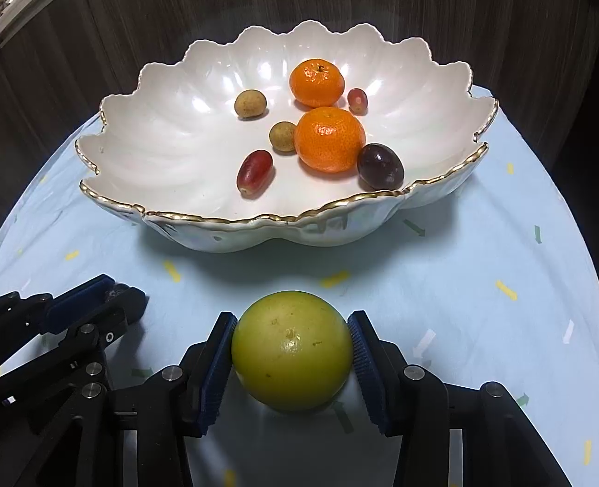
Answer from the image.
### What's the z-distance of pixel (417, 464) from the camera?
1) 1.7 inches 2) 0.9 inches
1

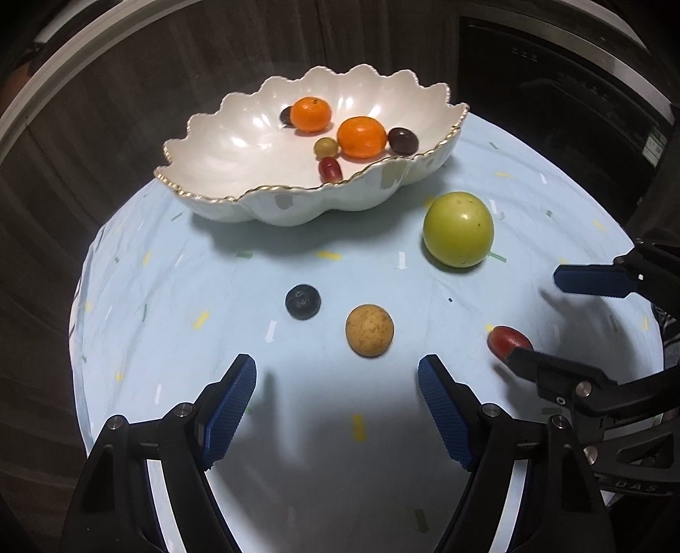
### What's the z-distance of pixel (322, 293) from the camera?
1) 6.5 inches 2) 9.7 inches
1

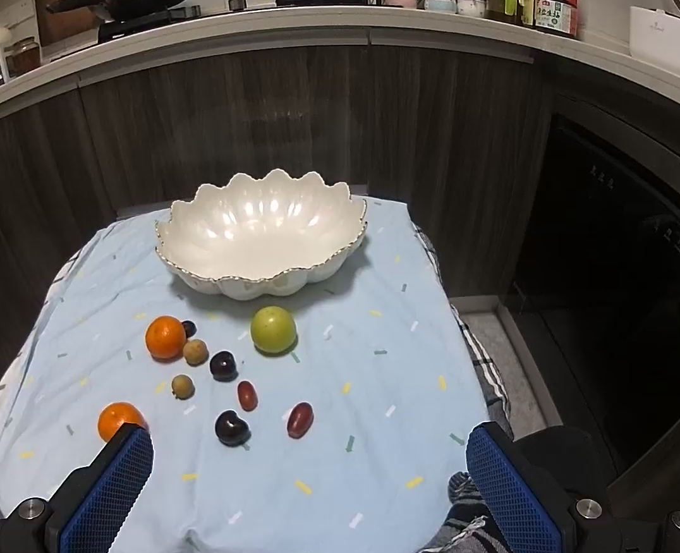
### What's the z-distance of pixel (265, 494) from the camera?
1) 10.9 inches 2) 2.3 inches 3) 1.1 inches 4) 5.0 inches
1

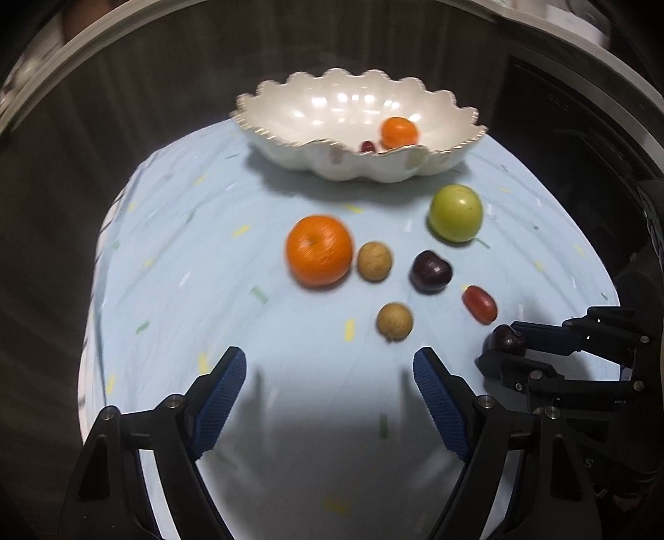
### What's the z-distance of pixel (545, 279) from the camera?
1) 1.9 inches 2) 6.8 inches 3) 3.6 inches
2

